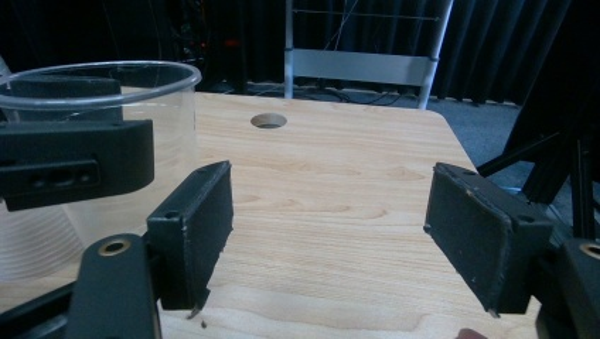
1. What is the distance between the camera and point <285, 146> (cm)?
Approx. 37.0 centimetres
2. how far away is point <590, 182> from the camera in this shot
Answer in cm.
Approx. 103.2 centimetres
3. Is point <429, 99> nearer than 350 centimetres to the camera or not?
Yes
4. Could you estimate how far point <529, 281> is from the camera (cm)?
Approx. 6.3 centimetres
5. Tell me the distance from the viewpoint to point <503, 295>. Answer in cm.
Approx. 6.5 centimetres
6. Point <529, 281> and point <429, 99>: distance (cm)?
Approx. 229.2 centimetres
